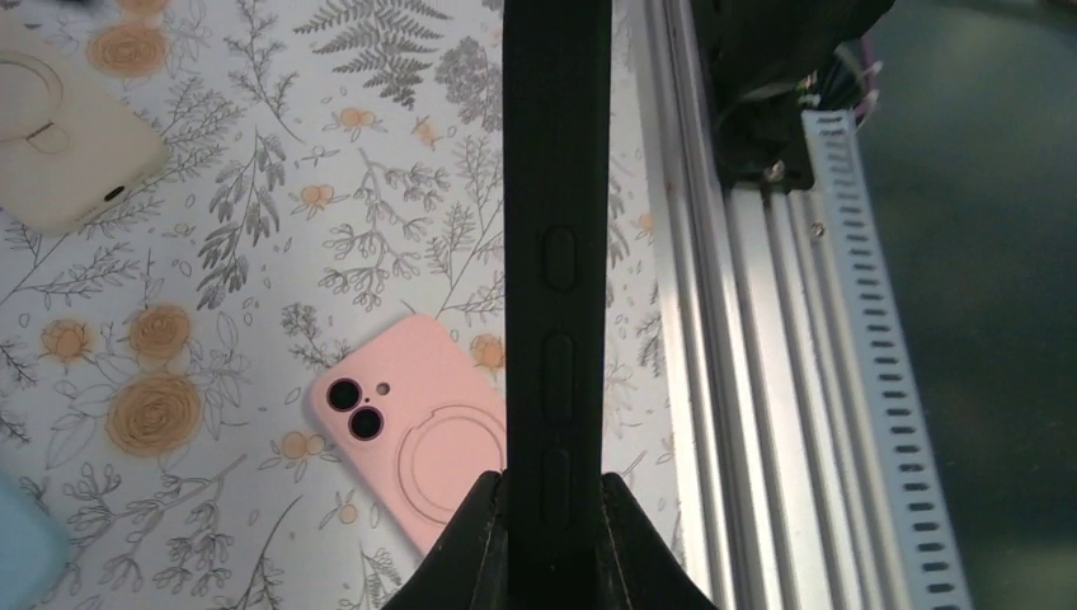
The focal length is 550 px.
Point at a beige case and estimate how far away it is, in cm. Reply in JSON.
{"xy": [80, 149], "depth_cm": 28.1}
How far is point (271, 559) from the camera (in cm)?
24.9
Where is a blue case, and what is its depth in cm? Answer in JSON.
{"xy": [32, 534], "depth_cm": 22.5}
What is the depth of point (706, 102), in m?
0.393
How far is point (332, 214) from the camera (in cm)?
31.0
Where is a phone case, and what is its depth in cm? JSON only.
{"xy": [436, 445], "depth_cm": 27.1}
